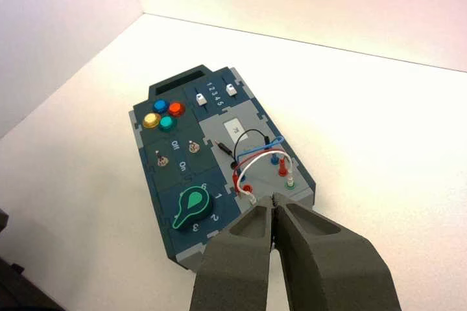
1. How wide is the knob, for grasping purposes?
5.1 cm
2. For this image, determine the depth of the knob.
36.5 cm
